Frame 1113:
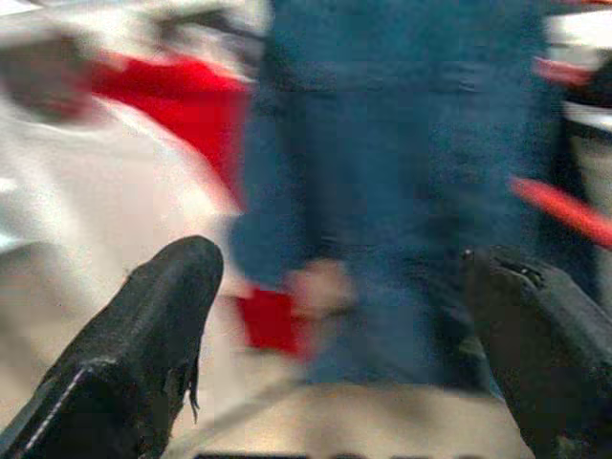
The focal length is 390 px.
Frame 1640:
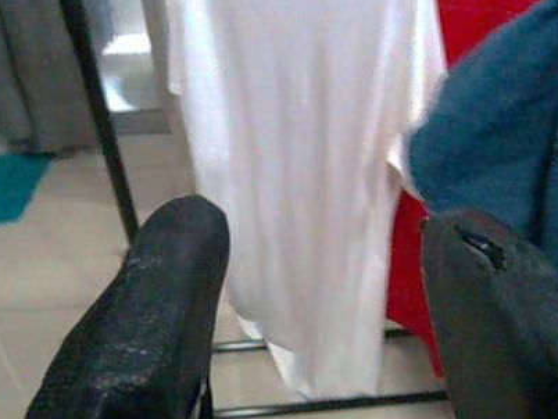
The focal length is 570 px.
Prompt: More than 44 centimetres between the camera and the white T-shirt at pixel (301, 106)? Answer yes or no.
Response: Yes

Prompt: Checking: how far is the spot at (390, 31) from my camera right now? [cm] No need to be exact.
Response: 52 centimetres

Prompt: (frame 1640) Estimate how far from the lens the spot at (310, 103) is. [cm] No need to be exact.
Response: 64 centimetres

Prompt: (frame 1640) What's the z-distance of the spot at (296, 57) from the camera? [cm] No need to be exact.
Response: 62 centimetres

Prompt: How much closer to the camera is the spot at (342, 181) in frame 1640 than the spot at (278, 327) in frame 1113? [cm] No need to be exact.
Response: 15 centimetres

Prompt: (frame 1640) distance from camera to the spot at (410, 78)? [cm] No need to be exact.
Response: 54 centimetres

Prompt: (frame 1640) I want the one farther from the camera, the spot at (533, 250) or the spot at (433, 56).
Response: The spot at (433, 56)

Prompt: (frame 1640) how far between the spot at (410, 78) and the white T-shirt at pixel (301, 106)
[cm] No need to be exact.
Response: 15 centimetres

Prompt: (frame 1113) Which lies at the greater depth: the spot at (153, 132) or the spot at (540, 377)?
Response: The spot at (153, 132)

